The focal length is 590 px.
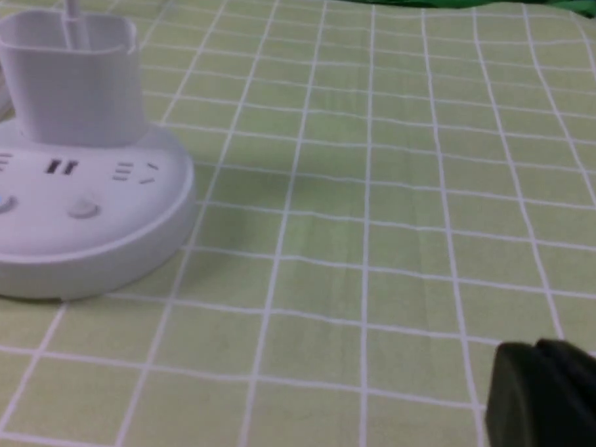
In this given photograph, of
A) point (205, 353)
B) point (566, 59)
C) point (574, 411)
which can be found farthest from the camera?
point (566, 59)

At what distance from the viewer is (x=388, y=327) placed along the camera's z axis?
29.1 centimetres

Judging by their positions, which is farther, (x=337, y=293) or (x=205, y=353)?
(x=337, y=293)

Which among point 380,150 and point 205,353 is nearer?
point 205,353

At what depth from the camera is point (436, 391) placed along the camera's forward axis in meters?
0.26

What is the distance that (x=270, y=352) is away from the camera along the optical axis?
0.903 ft

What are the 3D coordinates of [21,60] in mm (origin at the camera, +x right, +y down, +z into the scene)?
(-138, -81, 304)

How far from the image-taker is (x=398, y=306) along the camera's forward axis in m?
0.30

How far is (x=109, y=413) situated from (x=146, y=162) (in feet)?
0.45

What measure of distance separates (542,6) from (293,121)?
0.33m

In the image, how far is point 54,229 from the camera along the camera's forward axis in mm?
284

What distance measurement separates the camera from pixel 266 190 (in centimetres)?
36.7

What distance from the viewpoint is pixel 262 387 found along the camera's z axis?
10.28 inches

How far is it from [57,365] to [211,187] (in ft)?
0.47

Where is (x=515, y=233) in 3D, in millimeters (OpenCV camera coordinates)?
(129, 6, 350)

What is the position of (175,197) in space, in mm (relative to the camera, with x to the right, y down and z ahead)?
(-64, -14, 313)

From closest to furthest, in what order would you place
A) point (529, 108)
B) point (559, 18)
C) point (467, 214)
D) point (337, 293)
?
point (337, 293) < point (467, 214) < point (529, 108) < point (559, 18)

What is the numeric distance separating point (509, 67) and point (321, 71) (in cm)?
16.6

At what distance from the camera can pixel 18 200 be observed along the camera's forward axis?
11.70 inches

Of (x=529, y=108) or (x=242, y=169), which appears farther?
(x=529, y=108)

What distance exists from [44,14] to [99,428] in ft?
0.71

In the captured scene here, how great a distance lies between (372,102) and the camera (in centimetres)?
45.9

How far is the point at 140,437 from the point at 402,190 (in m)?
0.22
